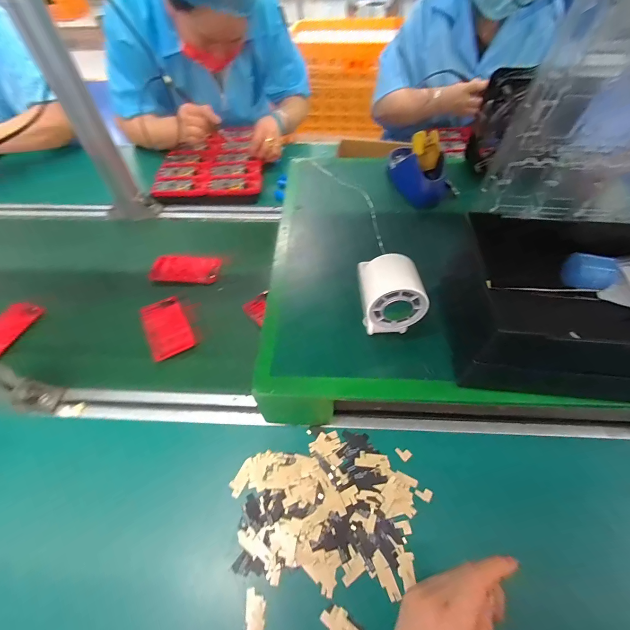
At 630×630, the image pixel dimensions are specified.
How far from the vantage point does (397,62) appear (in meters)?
0.893

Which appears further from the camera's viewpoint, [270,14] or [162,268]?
[270,14]

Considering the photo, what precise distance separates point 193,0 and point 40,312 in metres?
0.633

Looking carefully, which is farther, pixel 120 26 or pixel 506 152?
pixel 120 26

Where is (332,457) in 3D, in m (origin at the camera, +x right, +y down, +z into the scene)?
(0.022, 0.180, 0.409)

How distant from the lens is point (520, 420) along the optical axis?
42.6cm

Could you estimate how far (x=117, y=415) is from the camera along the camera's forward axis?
44.6cm

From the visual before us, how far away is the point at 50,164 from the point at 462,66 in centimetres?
115.8

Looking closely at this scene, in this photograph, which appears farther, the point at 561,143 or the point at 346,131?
the point at 346,131

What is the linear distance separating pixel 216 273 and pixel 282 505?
0.404 meters

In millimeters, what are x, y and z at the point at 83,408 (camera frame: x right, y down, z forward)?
(-323, 130, 450)

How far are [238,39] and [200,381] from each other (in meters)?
0.708

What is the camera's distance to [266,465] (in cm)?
40.5

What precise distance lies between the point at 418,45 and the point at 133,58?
2.319 ft

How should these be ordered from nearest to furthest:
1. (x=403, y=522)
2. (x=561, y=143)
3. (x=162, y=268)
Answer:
(x=561, y=143) < (x=403, y=522) < (x=162, y=268)

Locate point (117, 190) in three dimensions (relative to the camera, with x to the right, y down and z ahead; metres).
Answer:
(-0.405, -0.255, 0.662)

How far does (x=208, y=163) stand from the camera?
0.786m

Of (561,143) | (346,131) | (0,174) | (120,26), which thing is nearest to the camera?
(561,143)

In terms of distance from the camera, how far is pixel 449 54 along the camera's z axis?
82.7cm

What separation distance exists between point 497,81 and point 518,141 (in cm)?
32.4

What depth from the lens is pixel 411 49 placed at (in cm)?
85.5

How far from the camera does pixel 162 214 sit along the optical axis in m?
0.713

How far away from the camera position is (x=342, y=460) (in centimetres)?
40.6
